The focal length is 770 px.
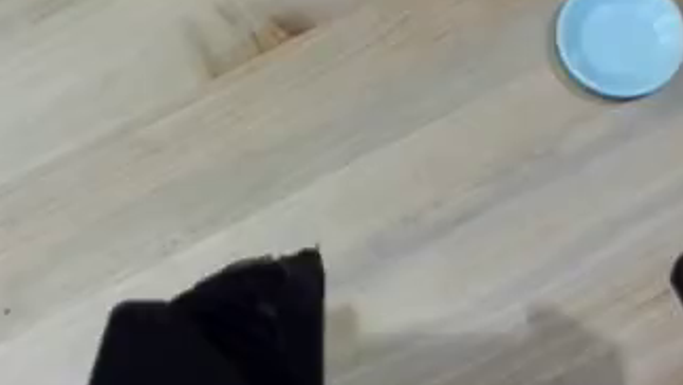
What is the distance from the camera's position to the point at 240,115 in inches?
19.27

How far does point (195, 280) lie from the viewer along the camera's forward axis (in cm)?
47.0

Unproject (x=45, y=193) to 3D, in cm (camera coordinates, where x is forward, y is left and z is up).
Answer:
(48.1, 18.6, -0.1)

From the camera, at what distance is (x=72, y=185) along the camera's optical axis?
0.48 meters

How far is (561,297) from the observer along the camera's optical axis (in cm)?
46.1

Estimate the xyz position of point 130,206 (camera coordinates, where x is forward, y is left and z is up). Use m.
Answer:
(0.478, 0.132, -0.009)

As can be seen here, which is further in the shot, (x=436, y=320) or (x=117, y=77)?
(x=117, y=77)

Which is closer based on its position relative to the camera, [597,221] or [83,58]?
[597,221]

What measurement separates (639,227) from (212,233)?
0.26 metres

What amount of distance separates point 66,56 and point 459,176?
10.44 inches

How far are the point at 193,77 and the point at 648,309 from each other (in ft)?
1.03

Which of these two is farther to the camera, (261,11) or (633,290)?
(261,11)

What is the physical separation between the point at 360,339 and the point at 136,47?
236 mm

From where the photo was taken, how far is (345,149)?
0.48 m

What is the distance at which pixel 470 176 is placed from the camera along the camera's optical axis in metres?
0.48

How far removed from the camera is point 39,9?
0.51 meters

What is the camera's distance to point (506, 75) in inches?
19.31

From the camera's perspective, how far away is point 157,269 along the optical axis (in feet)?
1.54

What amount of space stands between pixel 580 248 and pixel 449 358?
103 millimetres

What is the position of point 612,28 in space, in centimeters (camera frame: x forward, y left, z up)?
(49.1, -17.0, 10.3)

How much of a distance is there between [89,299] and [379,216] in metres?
0.18
